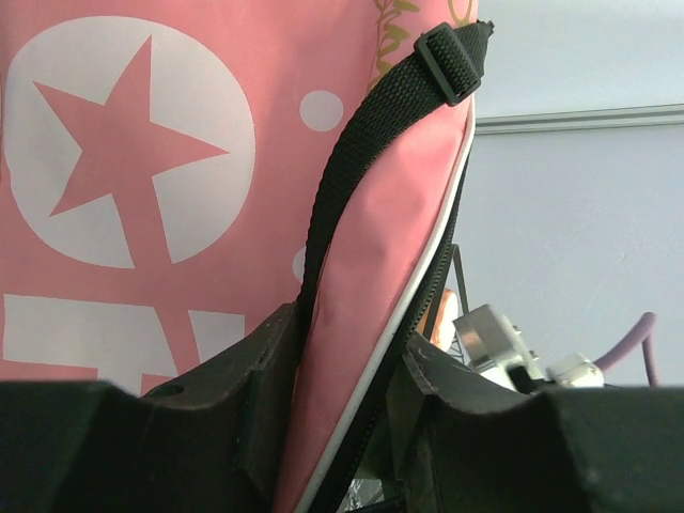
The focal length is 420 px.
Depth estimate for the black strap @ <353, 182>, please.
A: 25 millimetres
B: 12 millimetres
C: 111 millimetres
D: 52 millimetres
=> C
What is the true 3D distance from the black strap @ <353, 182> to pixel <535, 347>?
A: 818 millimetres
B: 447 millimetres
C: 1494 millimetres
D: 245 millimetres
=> A
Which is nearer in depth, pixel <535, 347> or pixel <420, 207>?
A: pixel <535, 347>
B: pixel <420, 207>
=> B
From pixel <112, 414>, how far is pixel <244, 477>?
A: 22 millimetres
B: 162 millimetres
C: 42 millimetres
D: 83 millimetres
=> C
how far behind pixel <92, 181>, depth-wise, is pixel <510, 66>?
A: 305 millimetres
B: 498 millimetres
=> B
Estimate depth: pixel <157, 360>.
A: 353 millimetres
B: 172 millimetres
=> B
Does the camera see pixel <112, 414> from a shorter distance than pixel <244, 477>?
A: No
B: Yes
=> B
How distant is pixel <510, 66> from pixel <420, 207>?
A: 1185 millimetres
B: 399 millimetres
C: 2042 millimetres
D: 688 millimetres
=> D
